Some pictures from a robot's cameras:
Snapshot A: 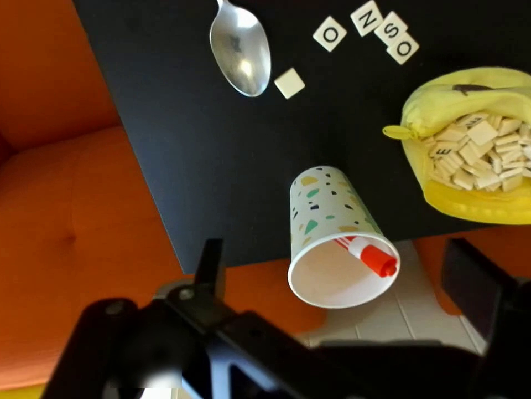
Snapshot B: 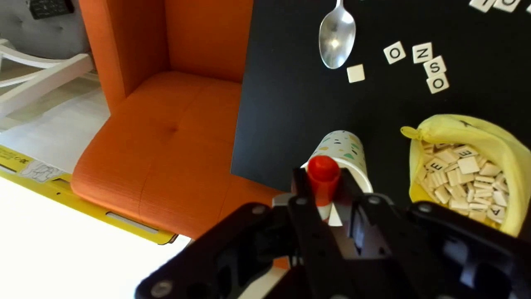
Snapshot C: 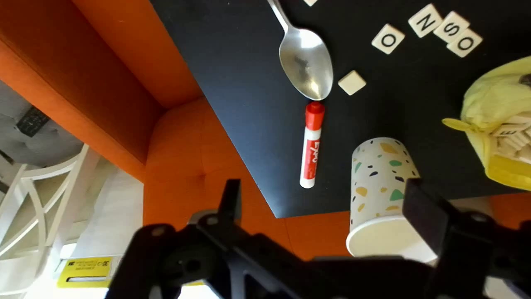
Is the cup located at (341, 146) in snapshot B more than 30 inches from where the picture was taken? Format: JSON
{"value": false}
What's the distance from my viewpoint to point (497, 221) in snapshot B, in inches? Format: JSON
{"value_in": 14.5}
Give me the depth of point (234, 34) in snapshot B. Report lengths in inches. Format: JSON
{"value_in": 33.3}
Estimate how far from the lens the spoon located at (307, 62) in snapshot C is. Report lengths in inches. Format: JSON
{"value_in": 10.4}
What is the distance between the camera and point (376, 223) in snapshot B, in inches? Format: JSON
{"value_in": 4.2}
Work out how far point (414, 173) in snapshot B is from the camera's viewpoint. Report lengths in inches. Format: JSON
{"value_in": 14.6}
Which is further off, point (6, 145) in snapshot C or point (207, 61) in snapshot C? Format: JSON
{"value": "point (6, 145) in snapshot C"}
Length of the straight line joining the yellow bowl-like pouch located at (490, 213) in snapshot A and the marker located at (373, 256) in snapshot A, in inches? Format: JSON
{"value_in": 5.9}
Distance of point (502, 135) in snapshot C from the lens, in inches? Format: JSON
{"value_in": 11.2}
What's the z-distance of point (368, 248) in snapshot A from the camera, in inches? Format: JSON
{"value_in": 12.3}
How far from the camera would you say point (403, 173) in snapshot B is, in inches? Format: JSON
{"value_in": 16.3}
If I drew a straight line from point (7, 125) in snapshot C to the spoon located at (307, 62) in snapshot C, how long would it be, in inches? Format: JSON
{"value_in": 43.9}
